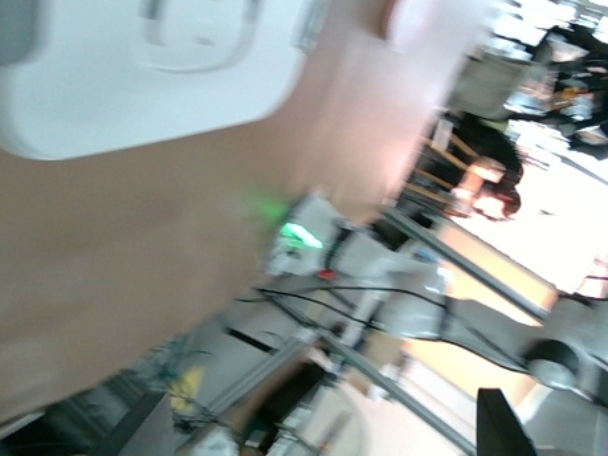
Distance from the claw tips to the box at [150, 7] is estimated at 33 centimetres.
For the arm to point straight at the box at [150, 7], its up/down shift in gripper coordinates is 19 centimetres up.
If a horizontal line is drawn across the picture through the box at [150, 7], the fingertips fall below it.
